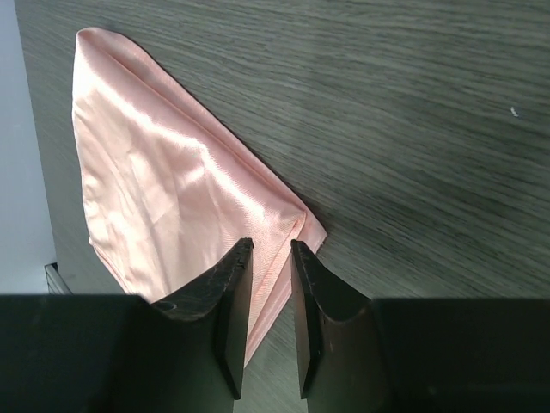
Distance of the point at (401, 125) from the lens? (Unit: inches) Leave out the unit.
5.0
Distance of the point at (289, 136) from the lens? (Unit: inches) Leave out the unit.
6.5
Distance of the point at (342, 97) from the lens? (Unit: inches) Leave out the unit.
5.6
